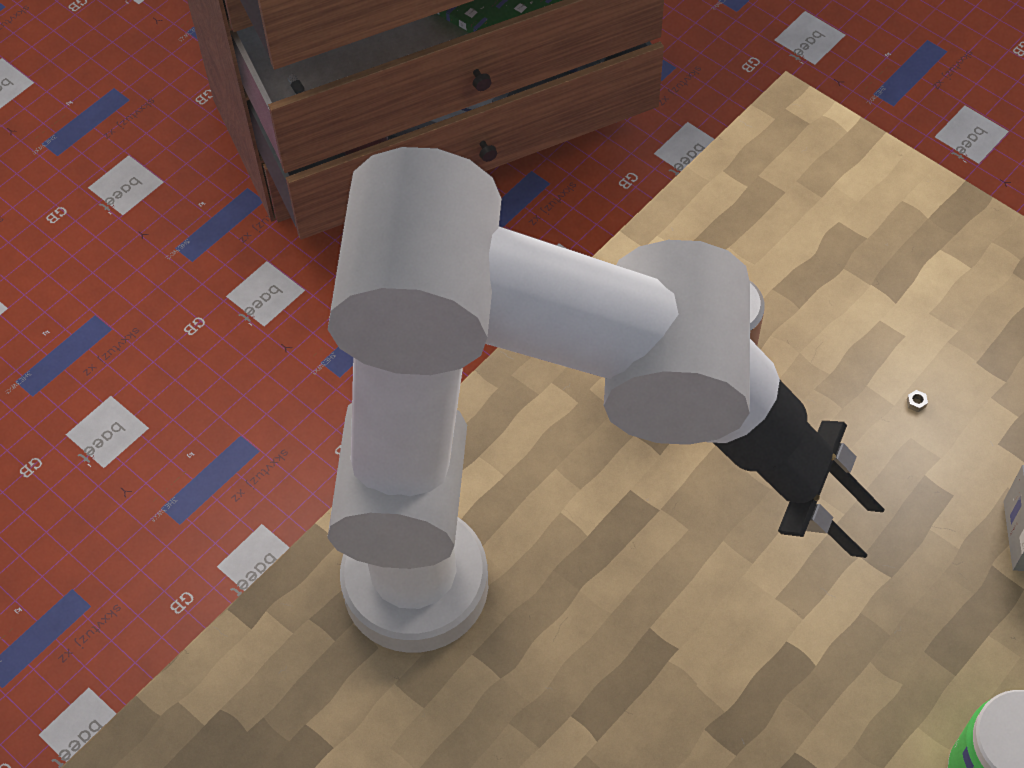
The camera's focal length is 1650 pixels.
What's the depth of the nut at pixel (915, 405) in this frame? Roughly 148.3 cm.
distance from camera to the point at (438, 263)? Roughly 94.5 cm.
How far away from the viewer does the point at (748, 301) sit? Roughly 110.6 cm.
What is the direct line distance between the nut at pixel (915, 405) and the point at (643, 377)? Roughly 52.1 cm.
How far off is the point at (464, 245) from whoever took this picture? Roughly 96.1 cm.
